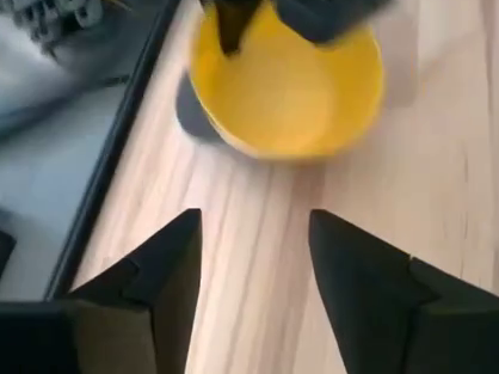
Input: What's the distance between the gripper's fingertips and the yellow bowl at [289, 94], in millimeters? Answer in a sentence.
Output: Measured from the fingertips, the yellow bowl is 188 millimeters away.
